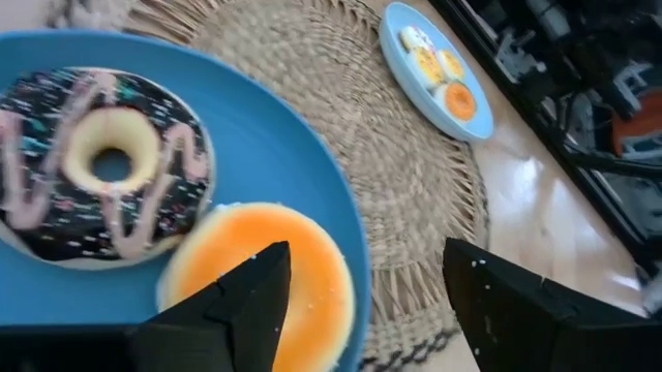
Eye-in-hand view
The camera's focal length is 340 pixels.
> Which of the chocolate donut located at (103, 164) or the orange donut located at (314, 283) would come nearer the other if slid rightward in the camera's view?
the chocolate donut
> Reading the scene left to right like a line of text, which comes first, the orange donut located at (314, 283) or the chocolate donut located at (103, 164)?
the chocolate donut
